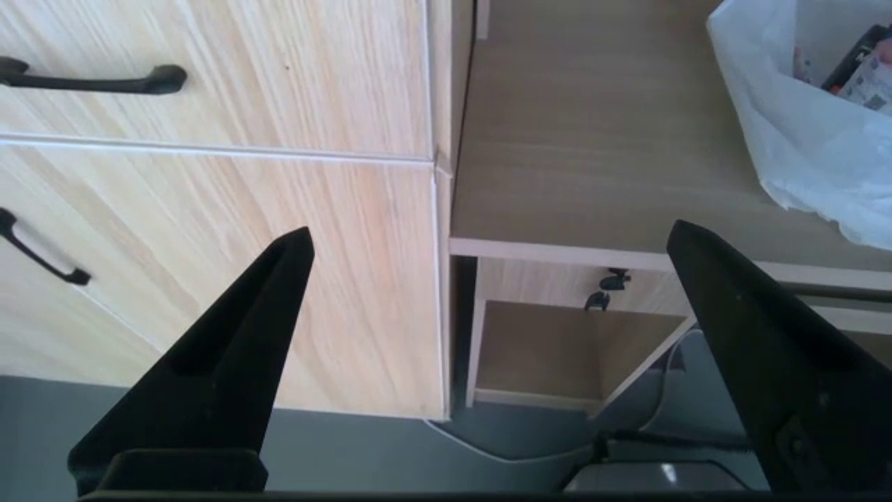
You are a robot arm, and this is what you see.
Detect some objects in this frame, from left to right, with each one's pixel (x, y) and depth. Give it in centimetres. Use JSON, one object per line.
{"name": "small wooden drawer cabinet", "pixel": [151, 151], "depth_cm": 34.7}
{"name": "light wooden cabinet", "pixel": [332, 75], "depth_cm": 27.8}
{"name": "white plastic bag", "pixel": [810, 148], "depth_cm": 38.7}

